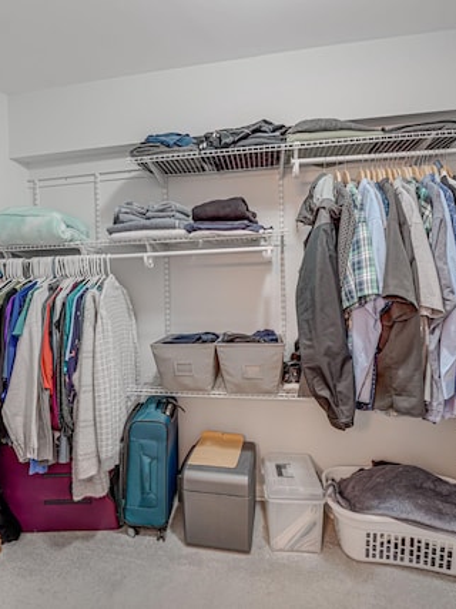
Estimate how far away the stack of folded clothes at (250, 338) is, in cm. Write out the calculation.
Opposite edges: (219, 338), (279, 336)
Real size ~ 29.5 cm
Apparent size = sqrt((279 - 219)**2 + (338 - 336)**2) = 60 px
Focal length ~ 350 px
Distance from the camera = focal length * real size / apparent size = 350 * 29.5 / 60 = 172.1 cm
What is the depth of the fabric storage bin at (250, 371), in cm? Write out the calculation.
Opposite edges: (219, 367), (283, 367)
Real size ~ 28.7 cm
Apparent size = 283 - 219 = 64 px
Distance from the camera = focal length * real size / apparent size = 350 * 28.7 / 64 = 157.0 cm
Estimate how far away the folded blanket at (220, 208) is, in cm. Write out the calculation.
Opposite edges: (191, 212), (256, 213)
Real size ~ 30.6 cm
Apparent size = sqrt((256 - 191)**2 + (213 - 212)**2) = 65 px
Distance from the camera = focal length * real size / apparent size = 350 * 30.6 / 65 = 164.8 cm
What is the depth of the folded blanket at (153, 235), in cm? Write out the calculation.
Opposite edges: (109, 236), (189, 234)
Real size ~ 38.2 cm
Apparent size = sqrt((189 - 109)**2 + (236 - 234)**2) = 80 px
Distance from the camera = focal length * real size / apparent size = 350 * 38.2 / 80 = 167.1 cm
